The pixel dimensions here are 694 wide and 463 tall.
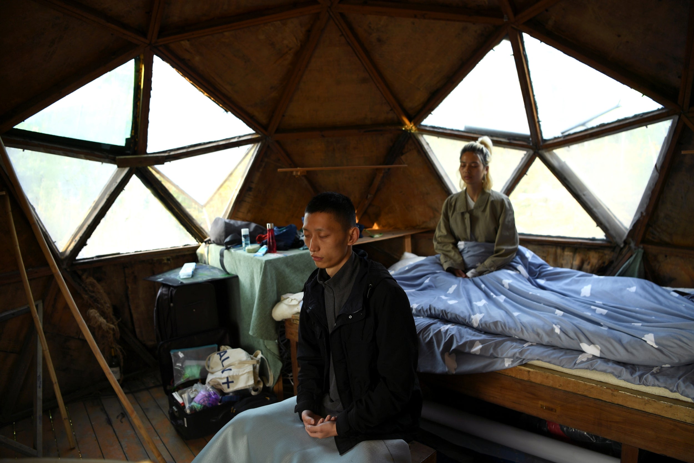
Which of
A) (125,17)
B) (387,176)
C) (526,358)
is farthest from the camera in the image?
(387,176)

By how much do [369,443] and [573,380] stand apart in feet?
4.08

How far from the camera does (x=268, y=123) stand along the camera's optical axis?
4762 millimetres

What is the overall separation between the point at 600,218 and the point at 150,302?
436 cm

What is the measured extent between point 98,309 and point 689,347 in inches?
169

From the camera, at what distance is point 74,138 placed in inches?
148

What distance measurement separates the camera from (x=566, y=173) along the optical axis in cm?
422

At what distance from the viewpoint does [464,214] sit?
3.80 m

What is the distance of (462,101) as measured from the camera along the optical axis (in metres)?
4.55

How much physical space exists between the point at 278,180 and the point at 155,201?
4.45ft

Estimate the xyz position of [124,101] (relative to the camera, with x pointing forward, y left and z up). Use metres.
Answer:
(3.91, 2.00, 1.17)

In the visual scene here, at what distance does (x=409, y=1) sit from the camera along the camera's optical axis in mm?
3744

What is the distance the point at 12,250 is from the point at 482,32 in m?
4.35

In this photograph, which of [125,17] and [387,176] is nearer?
[125,17]

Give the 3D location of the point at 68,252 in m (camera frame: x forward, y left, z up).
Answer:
(3.79, 2.42, -0.18)

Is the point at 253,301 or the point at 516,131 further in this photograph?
the point at 516,131

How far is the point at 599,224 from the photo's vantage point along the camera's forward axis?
161 inches

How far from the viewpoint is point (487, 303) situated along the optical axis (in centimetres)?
291

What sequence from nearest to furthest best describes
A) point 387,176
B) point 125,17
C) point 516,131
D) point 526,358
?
1. point 526,358
2. point 125,17
3. point 516,131
4. point 387,176

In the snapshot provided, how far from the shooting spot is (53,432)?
10.5 feet

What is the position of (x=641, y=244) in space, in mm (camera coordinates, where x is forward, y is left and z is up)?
(3832, -2598, -115)

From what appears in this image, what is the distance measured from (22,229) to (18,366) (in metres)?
1.08
